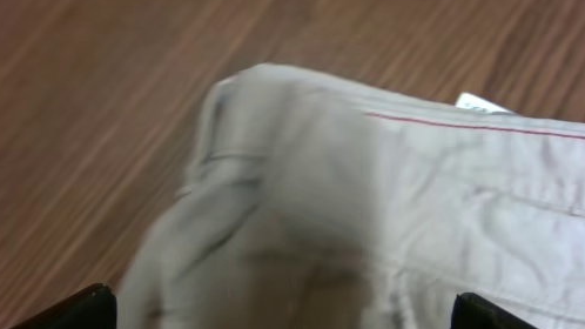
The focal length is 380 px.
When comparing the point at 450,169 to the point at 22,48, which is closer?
the point at 450,169

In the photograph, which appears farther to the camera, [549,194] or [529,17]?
[529,17]

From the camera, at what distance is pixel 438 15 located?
0.612 ft

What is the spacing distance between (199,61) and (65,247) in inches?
4.19

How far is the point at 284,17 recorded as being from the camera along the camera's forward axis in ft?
0.617

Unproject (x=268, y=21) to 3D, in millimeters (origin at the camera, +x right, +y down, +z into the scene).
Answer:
(-12, -70, 188)

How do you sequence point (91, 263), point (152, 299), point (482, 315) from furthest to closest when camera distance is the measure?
point (91, 263) > point (152, 299) > point (482, 315)

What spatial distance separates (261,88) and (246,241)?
6.2 centimetres

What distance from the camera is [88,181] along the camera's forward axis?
0.176 metres

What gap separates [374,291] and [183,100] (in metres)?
0.120

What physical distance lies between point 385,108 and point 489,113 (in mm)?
46

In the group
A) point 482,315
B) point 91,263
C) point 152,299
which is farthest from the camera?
point 91,263

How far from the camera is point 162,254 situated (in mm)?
145

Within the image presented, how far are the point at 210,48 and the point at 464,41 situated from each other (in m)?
0.122

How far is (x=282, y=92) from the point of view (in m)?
0.155

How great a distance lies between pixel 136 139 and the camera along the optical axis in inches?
7.06

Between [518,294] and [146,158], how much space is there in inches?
6.50

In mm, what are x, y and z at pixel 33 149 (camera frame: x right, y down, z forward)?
(-124, -7, 179)

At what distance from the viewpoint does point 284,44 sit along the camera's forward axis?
186 mm

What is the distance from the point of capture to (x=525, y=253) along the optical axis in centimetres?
14.6

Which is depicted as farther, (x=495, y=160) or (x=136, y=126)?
(x=136, y=126)

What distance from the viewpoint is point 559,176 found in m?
0.155

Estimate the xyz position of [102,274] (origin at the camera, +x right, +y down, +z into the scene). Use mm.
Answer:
(-86, 50, 169)
